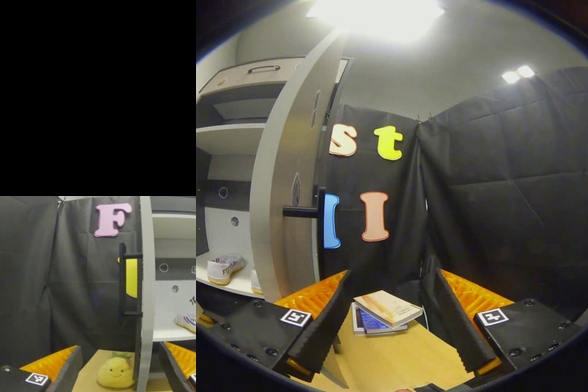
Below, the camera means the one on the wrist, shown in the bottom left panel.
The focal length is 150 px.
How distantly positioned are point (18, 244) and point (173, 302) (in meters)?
0.991

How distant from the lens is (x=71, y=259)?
3.544 ft

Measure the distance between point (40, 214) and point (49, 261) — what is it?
17.33 inches

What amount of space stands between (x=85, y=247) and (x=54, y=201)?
0.604 m

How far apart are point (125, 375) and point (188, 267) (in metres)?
0.713

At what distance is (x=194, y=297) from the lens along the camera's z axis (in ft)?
2.116

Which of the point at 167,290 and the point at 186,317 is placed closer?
the point at 186,317

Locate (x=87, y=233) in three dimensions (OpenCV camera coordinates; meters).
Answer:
(-0.092, -0.537, 1.060)

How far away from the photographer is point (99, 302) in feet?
3.465

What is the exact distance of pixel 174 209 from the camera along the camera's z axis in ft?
1.811

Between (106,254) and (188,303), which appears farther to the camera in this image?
(106,254)

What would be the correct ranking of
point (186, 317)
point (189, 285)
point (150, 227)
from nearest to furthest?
point (150, 227) < point (186, 317) < point (189, 285)

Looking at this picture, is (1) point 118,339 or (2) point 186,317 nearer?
(2) point 186,317

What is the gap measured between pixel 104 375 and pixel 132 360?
0.583 feet

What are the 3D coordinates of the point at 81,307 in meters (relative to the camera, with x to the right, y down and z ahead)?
(-0.122, 0.116, 1.086)

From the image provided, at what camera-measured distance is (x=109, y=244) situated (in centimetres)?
103.2

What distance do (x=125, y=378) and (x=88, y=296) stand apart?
681mm

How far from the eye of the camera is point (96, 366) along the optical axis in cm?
90.5

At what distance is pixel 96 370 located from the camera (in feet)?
2.786

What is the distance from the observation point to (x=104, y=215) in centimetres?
103.0

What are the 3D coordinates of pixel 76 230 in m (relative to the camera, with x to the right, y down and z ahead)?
(-0.190, -0.574, 1.075)

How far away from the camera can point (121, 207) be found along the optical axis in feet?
3.253

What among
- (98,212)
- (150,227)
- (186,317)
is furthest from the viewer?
(98,212)
